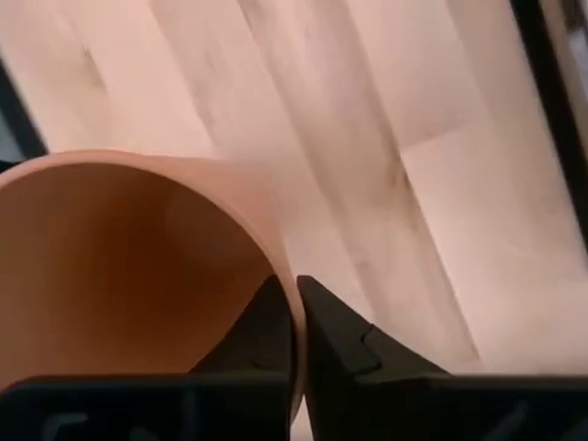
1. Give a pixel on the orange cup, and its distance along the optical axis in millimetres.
column 104, row 265, 143 mm
